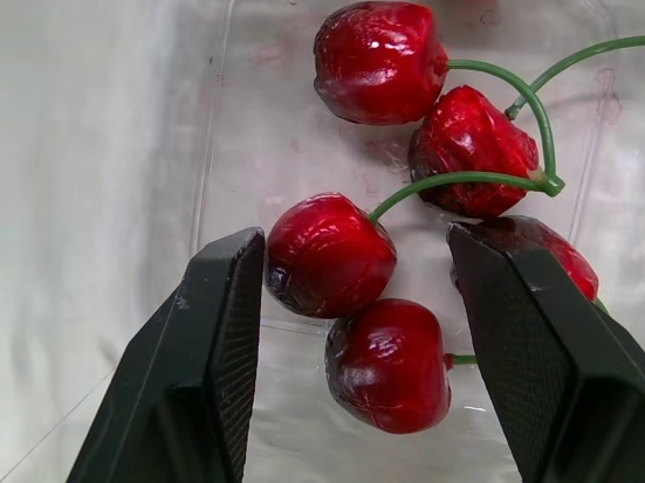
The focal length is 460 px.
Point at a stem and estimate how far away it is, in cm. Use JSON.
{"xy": [455, 64], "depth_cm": 11.0}
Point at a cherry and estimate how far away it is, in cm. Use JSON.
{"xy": [381, 59], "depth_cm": 9.4}
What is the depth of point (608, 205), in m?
0.12
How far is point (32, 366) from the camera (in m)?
0.13
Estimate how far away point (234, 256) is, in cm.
8.2
